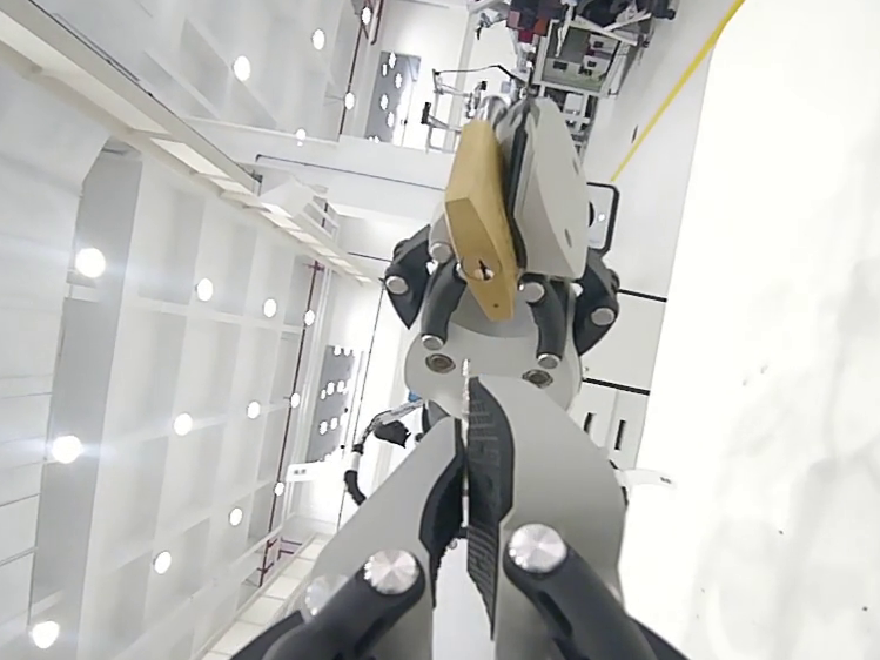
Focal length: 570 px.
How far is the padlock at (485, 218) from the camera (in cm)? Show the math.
Physical span ≈ 2.1 cm
Edge pixels: (447, 225), (507, 215)
Apparent span = √((507 − 447)² + (225 − 215)²) = 61 px
Depth = focal length × physical span ÷ apparent span = 570 × 2.1 ÷ 61 = 19.6 cm
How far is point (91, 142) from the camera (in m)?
3.748
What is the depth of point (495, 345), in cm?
22.2
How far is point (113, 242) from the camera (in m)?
4.301
